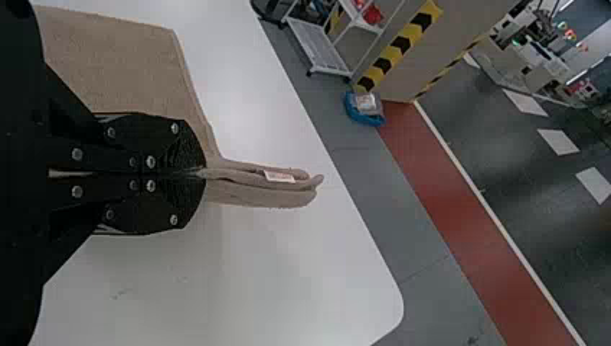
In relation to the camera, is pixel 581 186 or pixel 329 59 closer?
pixel 329 59

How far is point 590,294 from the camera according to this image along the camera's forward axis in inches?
106.61

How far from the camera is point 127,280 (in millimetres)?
269

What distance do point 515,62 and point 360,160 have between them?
5.923 meters

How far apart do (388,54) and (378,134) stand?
1.910ft

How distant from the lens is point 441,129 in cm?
305.7

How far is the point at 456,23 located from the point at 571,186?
148.41 inches

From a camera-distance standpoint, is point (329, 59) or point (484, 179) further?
point (484, 179)

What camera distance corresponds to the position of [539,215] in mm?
3159

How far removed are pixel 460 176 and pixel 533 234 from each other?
93.2 cm

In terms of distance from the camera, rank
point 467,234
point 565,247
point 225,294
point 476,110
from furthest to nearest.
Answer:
point 476,110 > point 565,247 > point 467,234 > point 225,294

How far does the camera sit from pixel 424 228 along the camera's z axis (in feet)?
6.461

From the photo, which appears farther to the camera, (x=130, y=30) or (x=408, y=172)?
(x=408, y=172)

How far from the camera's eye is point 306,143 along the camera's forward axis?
0.501 metres

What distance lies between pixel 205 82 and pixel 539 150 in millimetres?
5546

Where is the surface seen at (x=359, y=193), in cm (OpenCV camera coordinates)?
(28.8, 12.9, 182.7)

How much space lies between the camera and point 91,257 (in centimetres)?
26.4

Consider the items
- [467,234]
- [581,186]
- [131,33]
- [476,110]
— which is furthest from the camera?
[581,186]

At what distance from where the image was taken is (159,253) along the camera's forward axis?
0.969 feet

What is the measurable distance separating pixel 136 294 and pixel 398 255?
161.1 centimetres

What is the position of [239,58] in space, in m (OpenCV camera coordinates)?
(-0.120, -0.193, 0.532)

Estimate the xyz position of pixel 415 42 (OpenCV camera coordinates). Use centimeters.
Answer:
(73.5, -90.0, 216.9)

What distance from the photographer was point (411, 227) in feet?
6.283
